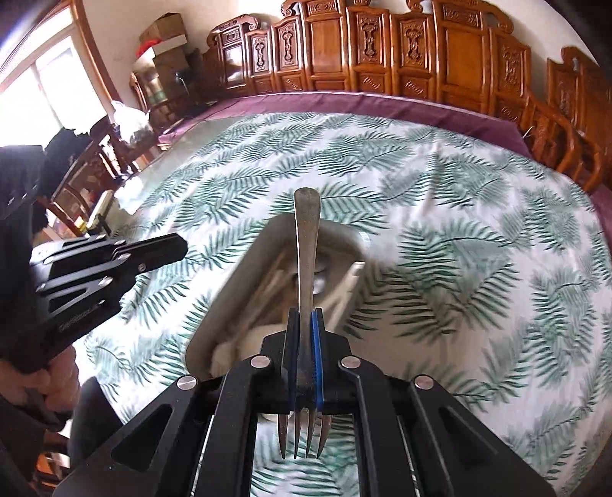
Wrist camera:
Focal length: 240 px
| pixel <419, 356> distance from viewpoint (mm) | 204 |
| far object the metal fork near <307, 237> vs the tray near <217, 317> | tray |
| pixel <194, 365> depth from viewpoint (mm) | 202 |
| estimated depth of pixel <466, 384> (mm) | 172 |
